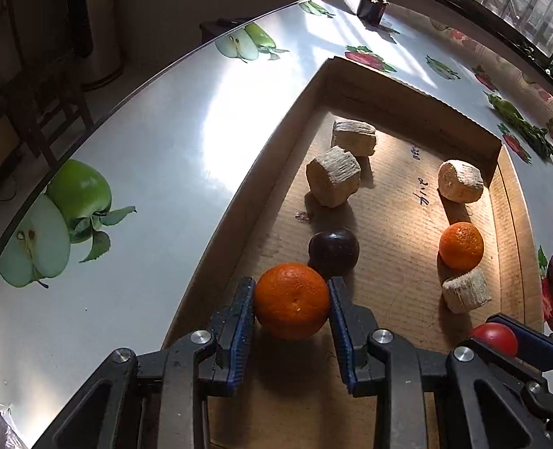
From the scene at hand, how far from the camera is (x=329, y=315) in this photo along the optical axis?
0.352 ft

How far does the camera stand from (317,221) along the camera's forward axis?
16.2 cm

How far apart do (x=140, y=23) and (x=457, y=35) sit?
173.8 cm

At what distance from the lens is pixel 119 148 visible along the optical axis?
0.501ft

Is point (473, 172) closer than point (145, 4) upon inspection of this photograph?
Yes

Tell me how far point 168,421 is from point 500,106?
550mm

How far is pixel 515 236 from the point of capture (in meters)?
0.16

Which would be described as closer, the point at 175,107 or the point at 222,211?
the point at 222,211

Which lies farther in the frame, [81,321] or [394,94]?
[394,94]

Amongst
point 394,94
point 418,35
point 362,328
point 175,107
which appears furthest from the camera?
point 418,35

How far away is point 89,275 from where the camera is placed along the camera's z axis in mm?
122

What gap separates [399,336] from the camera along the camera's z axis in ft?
0.25

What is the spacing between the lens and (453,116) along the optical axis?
0.679ft

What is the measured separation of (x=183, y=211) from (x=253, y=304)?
75mm

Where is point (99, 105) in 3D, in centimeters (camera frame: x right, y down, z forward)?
(-107.2, -69.5, 126.6)

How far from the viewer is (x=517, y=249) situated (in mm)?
154

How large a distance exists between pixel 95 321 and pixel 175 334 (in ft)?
0.20

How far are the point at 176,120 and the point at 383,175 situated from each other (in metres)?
0.16

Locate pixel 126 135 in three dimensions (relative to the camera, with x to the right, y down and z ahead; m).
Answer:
(-0.102, -0.058, 0.157)

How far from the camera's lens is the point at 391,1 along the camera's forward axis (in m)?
0.80

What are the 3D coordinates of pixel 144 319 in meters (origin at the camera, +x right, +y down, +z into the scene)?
(-0.067, 0.048, 0.120)

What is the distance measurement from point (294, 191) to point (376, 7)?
0.52 metres

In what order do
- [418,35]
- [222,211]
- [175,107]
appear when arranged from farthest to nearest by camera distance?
[418,35]
[175,107]
[222,211]
